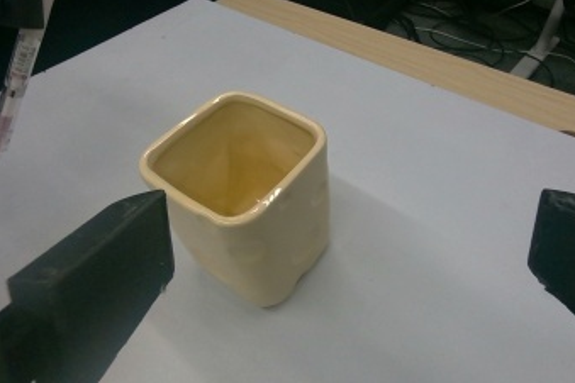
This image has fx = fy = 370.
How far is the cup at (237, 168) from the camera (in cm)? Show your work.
Physical span ~ 12.4 cm
Opposite edges: (195, 114), (314, 264)
Span in pixels = sqrt((314 - 195)**2 + (264 - 114)**2) = 191 px
Distance from the camera = focal length * physical span / span in pixels = 370 * 12.4 / 191 = 24.0 cm
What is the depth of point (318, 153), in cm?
19.1
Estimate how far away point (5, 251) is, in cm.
29.2
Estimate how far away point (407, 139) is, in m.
0.346
